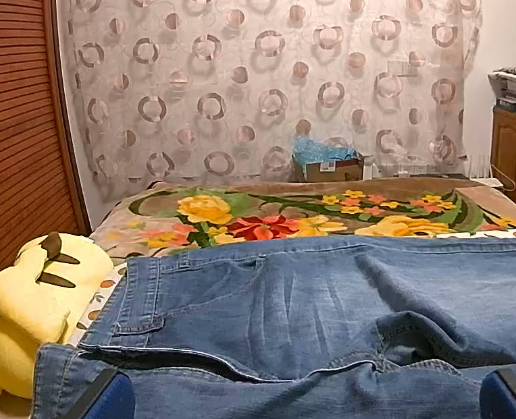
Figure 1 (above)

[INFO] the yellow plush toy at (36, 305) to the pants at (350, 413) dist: 57 cm
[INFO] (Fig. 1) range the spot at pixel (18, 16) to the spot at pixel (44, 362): 107 cm
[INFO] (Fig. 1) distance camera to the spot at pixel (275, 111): 217 cm
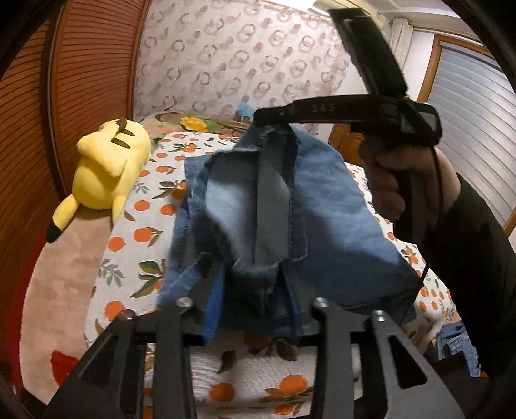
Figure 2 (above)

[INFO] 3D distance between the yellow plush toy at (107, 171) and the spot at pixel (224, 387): 52 cm
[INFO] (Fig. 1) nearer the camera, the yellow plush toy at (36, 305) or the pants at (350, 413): The pants
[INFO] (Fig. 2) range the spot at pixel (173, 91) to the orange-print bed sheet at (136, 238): 206 cm
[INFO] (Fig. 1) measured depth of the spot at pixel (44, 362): 31 cm
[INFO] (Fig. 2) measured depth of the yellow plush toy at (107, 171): 40 cm
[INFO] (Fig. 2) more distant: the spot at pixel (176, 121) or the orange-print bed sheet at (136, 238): The spot at pixel (176, 121)
